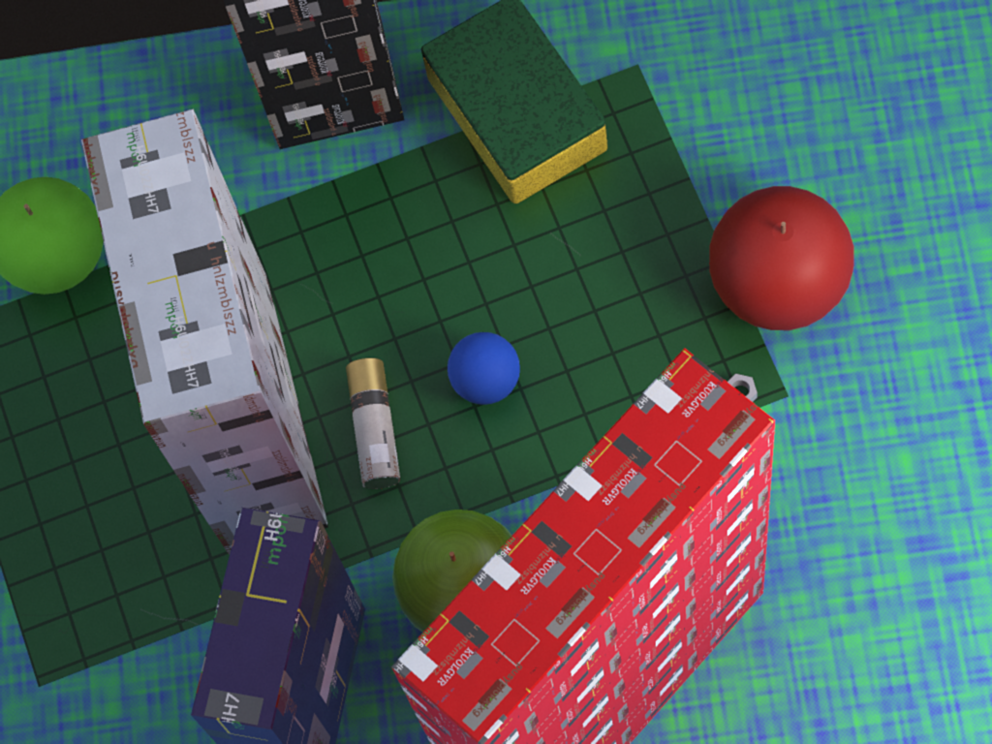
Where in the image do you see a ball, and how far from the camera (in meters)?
[483, 368], 1.350 meters

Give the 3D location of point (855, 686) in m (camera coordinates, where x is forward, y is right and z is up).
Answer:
(1.313, 0.190, -0.166)

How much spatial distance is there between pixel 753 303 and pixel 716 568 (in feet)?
0.667

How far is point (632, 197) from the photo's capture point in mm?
1421

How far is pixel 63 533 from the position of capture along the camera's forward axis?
137.8 centimetres

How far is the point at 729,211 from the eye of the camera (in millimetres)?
1352

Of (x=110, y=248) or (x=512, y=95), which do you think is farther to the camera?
(x=512, y=95)

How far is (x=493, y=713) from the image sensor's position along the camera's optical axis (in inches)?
40.78

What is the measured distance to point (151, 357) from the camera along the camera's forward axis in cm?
117.2

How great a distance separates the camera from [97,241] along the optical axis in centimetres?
139.9

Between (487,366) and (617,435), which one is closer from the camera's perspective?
(617,435)

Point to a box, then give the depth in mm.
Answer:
(200, 325), 1176 mm

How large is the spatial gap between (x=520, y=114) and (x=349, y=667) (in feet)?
1.066

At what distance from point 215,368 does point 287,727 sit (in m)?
0.177

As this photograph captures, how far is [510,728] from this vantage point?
1.054 m

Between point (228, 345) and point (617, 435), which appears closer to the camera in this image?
point (617, 435)

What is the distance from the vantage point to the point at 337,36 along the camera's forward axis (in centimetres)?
134.2

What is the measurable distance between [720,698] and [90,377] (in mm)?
398

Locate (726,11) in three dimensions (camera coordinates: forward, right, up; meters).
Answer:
(1.458, 0.135, 0.211)
